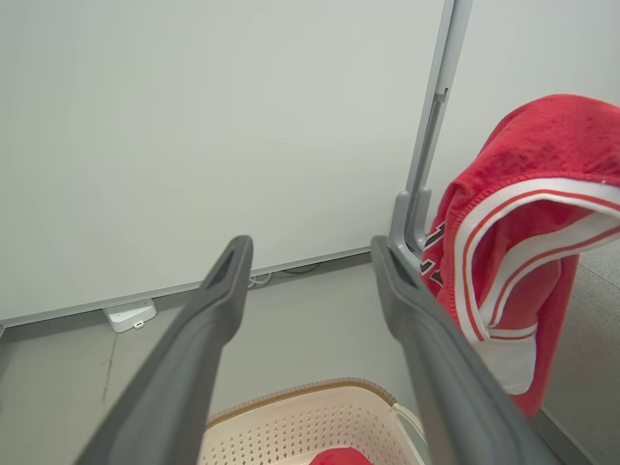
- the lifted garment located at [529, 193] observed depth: 17.8 cm
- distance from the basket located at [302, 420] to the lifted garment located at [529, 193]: 43.8 cm
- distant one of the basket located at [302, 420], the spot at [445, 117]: The spot at [445, 117]
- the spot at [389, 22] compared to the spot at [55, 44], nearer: The spot at [55, 44]
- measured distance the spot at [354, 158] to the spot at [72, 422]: 73.8 cm
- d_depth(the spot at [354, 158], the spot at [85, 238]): 13.1 cm
